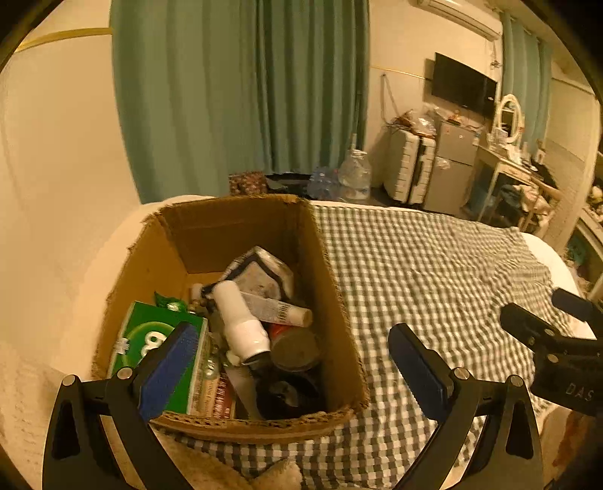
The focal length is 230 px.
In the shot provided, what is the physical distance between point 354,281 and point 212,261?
0.239m

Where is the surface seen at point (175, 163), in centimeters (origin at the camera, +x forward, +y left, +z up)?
(75.2, 44.6, 35.6)

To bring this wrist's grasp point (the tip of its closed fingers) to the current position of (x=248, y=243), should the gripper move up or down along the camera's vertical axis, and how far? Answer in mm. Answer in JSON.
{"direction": "up", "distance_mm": 56}

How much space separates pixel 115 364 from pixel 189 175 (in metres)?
0.890

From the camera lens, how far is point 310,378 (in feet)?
0.768

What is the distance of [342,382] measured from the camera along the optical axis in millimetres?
171

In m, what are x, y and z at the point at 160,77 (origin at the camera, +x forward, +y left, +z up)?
(0.514, 0.450, 0.611)

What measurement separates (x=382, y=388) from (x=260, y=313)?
0.183m

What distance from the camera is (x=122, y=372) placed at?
0.060 m

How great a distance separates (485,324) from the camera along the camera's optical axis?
293 mm

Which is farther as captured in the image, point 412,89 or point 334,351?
point 412,89

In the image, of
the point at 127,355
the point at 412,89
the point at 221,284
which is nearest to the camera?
the point at 127,355

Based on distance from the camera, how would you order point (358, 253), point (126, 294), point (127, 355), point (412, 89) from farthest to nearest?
point (412, 89) → point (358, 253) → point (126, 294) → point (127, 355)

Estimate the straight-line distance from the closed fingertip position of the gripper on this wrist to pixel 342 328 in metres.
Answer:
0.060

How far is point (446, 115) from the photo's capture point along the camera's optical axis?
1319mm

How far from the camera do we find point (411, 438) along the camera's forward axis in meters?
0.188

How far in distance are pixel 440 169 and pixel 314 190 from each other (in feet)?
3.286

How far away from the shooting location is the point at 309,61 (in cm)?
137.7

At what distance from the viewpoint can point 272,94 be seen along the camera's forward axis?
5.161 ft

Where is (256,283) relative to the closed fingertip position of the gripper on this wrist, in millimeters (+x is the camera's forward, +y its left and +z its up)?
(145, 42, 3)

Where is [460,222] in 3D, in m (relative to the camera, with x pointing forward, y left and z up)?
(0.494, -0.446, 0.091)

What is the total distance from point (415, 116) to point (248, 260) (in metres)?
1.815

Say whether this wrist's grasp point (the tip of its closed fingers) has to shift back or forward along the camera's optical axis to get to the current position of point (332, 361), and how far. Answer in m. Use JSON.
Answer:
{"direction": "forward", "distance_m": 0.066}

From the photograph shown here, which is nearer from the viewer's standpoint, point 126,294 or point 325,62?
point 126,294

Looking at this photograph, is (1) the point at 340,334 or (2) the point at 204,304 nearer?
(1) the point at 340,334

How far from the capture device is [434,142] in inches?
51.22

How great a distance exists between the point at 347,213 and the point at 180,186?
67.5 cm
